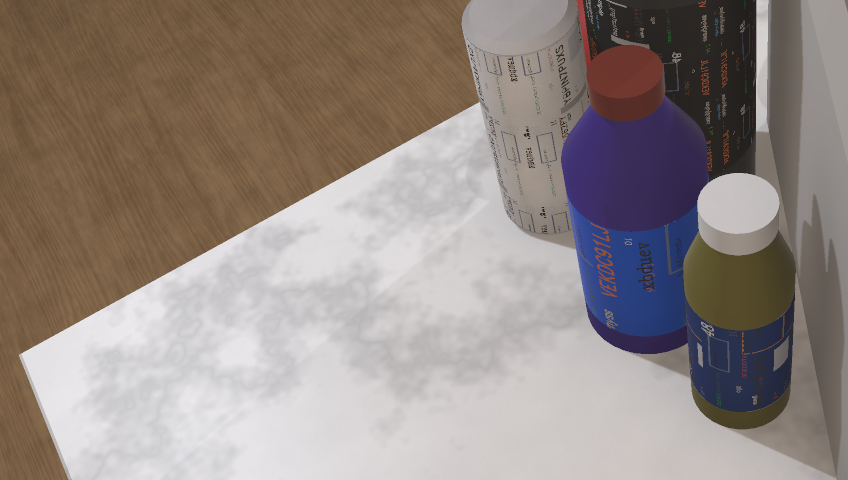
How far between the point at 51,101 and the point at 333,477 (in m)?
1.596

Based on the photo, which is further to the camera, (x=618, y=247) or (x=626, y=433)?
(x=626, y=433)

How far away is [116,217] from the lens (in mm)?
1831

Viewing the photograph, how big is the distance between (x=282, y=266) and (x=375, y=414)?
0.113 metres

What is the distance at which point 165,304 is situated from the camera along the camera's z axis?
0.668 metres

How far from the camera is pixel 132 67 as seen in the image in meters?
2.045

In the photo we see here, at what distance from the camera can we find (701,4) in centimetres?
51.3

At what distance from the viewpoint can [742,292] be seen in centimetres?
47.9

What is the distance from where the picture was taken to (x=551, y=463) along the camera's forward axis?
0.561 meters

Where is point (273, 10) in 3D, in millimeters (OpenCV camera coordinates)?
(-251, -382, 2064)

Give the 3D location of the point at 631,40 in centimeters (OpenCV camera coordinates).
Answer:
(8.9, -8.6, 53.3)

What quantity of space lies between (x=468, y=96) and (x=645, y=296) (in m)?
1.313

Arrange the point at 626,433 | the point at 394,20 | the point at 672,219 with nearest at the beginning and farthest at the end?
the point at 672,219 < the point at 626,433 < the point at 394,20

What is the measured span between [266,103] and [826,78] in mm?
1535

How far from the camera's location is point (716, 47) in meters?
0.534

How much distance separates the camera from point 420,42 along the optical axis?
193.9 cm

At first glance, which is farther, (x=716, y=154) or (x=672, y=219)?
(x=716, y=154)

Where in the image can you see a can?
(529, 100)
